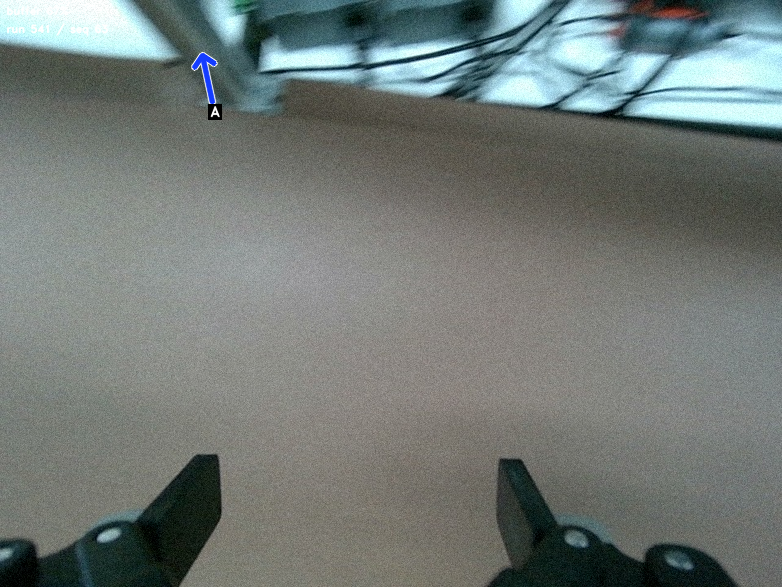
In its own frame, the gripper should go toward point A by 15.6 centimetres left and 24.1 centimetres up.
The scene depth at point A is 41.4 centimetres.
